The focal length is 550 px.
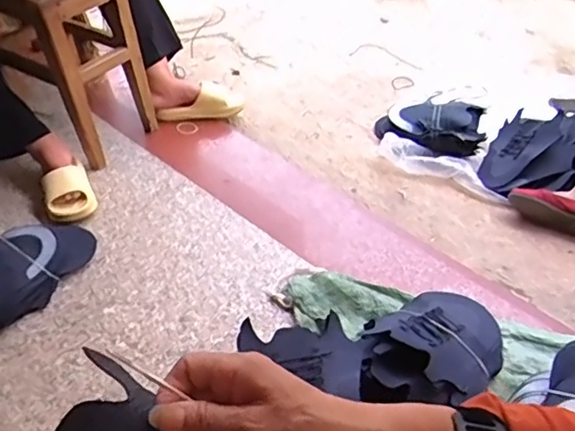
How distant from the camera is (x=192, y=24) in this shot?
2213 mm

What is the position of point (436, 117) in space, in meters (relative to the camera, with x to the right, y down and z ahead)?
(0.417, -0.273, 1.518)

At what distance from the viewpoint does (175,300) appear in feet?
3.61

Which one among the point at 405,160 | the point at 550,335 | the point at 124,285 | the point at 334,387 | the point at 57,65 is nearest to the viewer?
the point at 334,387

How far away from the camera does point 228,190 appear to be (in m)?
1.40

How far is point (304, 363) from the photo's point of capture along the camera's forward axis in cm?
83.1

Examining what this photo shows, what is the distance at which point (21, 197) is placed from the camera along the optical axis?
1.34 m

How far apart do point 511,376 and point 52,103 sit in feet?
4.84

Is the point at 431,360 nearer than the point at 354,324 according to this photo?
Yes

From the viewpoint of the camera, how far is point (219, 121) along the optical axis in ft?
5.14

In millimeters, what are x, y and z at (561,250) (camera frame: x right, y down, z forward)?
(651, 82, 1258)

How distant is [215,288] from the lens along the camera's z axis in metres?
1.12

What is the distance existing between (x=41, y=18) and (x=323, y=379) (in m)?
0.92

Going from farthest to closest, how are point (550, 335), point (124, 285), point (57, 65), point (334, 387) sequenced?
point (57, 65) > point (124, 285) > point (550, 335) > point (334, 387)

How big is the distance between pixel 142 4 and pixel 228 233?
27.84 inches

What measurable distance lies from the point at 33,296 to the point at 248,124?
0.77 m

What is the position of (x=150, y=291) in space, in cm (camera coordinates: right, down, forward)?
(-27.3, 15.3, 112.2)

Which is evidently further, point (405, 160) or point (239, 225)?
point (405, 160)

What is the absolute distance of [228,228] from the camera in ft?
4.11

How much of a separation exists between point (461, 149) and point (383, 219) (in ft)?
1.29

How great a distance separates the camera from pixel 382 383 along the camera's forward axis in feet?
2.80

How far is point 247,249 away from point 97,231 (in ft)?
1.11

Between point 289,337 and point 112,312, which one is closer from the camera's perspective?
point 289,337
